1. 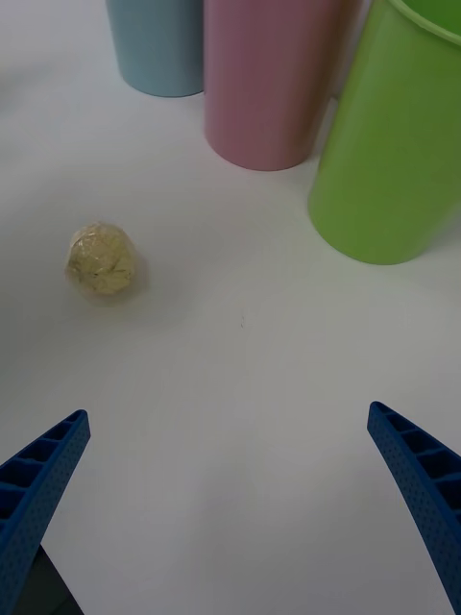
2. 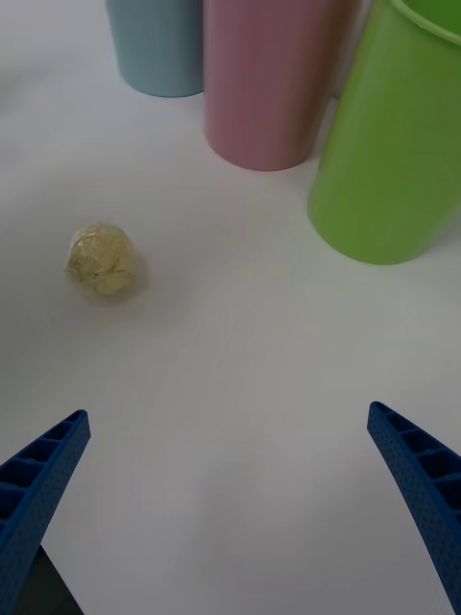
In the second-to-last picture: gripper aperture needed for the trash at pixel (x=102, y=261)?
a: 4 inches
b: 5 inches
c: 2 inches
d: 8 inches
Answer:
c
